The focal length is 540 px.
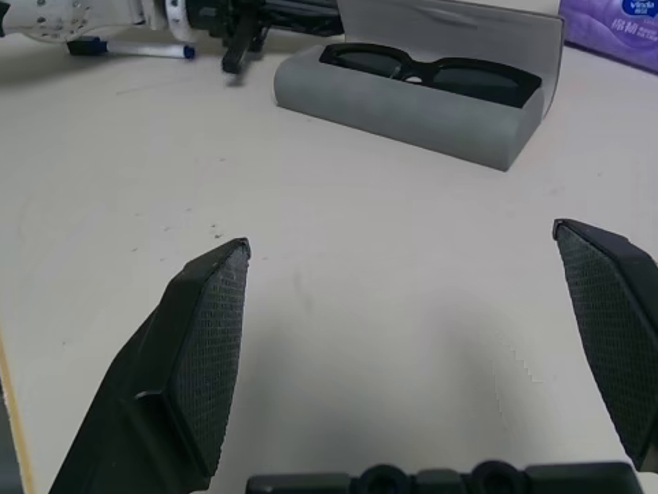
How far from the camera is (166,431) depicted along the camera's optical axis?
0.282ft

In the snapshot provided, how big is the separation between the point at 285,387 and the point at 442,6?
0.800 ft

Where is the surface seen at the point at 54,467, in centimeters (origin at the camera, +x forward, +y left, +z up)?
(18.7, 9.1, -7.3)

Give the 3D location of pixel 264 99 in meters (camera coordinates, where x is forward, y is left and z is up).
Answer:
(0.361, 0.043, 0.099)

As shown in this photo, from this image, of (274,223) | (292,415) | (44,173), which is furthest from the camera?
(44,173)

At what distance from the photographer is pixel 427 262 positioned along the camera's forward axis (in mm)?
239

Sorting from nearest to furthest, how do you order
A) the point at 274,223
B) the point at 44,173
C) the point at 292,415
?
the point at 292,415, the point at 274,223, the point at 44,173

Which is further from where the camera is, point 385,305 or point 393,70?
point 393,70

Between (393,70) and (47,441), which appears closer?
(47,441)

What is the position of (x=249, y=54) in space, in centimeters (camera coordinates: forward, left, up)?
(41.4, 6.1, 15.0)

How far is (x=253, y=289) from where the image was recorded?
0.237 metres

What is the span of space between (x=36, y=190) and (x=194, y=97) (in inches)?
4.72

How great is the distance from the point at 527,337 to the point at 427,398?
0.158ft

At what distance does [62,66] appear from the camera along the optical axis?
0.417 metres

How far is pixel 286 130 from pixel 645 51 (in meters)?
0.245

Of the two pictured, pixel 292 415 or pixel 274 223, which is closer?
pixel 292 415

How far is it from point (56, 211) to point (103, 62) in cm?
18.3

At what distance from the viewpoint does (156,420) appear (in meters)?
0.084

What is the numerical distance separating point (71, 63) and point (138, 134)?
0.450 feet

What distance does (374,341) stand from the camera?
21.2 centimetres

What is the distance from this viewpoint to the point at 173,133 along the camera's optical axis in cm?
33.5

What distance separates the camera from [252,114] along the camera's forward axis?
0.346 metres

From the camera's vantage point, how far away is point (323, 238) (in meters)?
0.257
